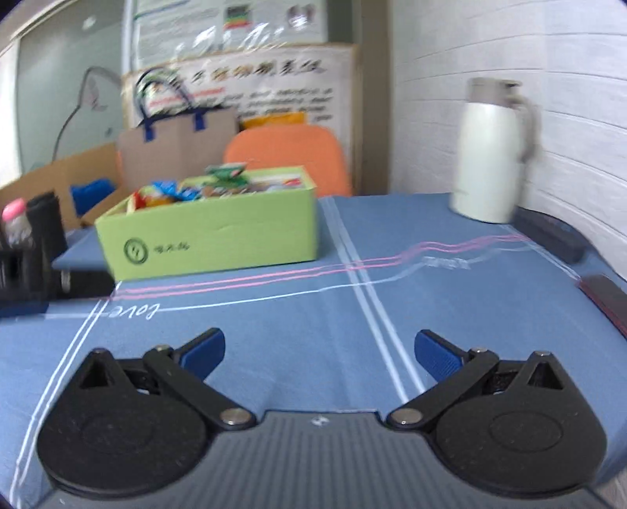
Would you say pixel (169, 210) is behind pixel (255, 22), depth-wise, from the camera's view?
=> No.
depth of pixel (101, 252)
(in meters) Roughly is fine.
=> 0.40
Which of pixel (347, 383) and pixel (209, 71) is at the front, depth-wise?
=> pixel (347, 383)
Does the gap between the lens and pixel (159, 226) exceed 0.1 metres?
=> Yes.
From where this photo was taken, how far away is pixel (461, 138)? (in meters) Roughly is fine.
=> 0.46
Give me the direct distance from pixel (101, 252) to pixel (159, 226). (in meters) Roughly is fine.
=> 0.23
